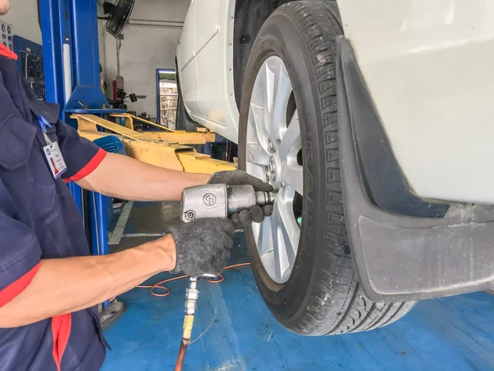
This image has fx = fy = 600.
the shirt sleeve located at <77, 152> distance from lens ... 5.3 feet
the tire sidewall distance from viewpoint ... 4.1 feet
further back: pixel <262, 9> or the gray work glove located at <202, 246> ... Pixel <262, 9>
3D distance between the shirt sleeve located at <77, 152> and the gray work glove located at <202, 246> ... 1.7 feet
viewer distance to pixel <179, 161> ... 6.2 feet
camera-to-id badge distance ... 4.6 feet
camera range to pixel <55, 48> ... 7.1 feet
